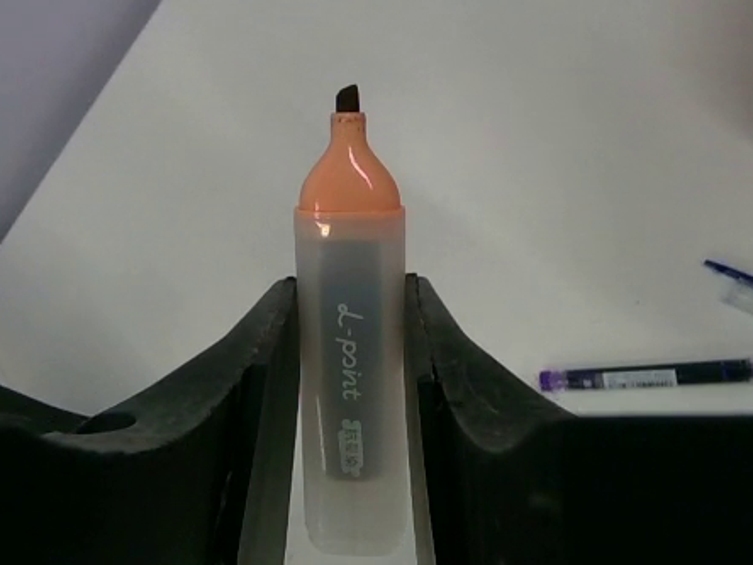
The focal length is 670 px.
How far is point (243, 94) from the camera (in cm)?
46.0
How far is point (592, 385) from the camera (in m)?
0.289
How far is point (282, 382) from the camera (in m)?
0.109
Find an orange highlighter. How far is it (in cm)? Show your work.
Location: (350, 212)
Opposite edges: (349, 87), (352, 553)
Span in the image = √((352 − 349)² + (553 − 87)²) = 466 px
Actual span ≈ 10.1 cm
Depth = focal length × actual span ÷ span in the image = 670 × 10.1 ÷ 466 = 14.5 cm
